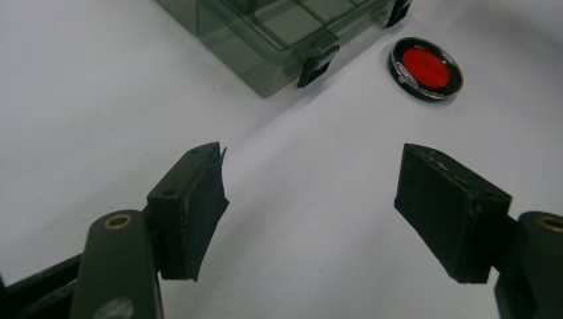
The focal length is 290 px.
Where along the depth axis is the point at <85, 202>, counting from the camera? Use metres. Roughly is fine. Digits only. 0.13
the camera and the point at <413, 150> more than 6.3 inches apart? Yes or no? no
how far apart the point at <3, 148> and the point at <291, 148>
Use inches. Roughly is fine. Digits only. 6
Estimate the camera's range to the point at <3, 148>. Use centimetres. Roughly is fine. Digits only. 13
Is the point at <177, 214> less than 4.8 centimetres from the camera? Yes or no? no
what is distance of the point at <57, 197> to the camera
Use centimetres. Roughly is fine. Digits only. 13
